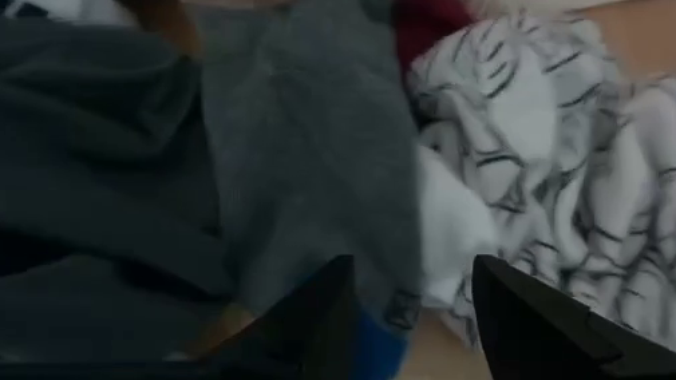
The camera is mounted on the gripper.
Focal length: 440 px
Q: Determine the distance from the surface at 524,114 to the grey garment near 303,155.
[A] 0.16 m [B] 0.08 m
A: B
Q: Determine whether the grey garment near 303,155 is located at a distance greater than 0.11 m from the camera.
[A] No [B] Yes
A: B
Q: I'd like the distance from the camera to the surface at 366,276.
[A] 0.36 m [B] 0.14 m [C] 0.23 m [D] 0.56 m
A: B
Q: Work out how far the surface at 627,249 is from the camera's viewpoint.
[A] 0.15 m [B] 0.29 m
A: A
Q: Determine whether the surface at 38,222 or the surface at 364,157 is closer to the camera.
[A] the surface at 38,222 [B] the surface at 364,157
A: A
